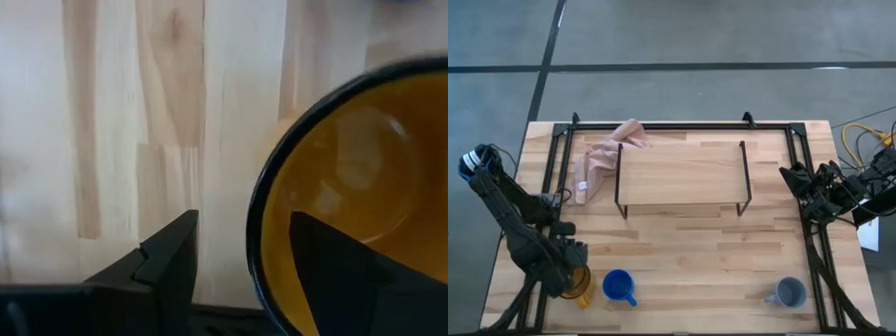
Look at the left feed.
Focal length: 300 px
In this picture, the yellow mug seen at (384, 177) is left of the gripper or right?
From what I can see, right.
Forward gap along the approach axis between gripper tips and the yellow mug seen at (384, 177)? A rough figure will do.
7 cm.
